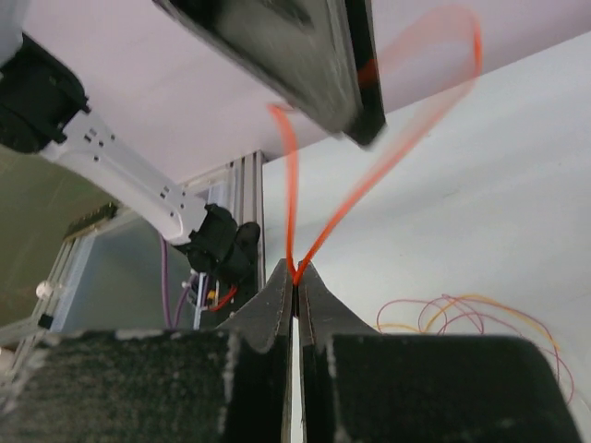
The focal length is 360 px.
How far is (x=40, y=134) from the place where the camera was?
1.151ft

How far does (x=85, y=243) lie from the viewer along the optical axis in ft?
2.93

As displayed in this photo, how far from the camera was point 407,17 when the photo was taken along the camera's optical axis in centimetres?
61.9

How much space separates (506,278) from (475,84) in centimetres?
39.6

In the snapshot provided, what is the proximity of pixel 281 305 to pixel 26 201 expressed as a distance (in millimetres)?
1295

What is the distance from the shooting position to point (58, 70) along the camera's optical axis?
362 millimetres

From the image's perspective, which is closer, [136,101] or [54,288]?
[136,101]

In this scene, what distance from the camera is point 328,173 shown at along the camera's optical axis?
676 mm

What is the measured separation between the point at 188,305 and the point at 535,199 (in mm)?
561

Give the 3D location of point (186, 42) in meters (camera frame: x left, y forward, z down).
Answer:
(0.197, 0.625, -0.316)

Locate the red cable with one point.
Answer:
(290, 185)

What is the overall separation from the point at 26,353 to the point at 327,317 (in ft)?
2.93

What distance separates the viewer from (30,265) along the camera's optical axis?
129.8 centimetres

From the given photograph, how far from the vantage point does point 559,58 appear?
1.996 ft

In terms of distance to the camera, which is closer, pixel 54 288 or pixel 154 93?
pixel 154 93

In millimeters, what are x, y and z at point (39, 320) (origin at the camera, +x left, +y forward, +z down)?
(551, 755, 205)

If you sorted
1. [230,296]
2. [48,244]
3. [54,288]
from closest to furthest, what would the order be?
[230,296] < [54,288] < [48,244]

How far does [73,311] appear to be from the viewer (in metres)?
0.76
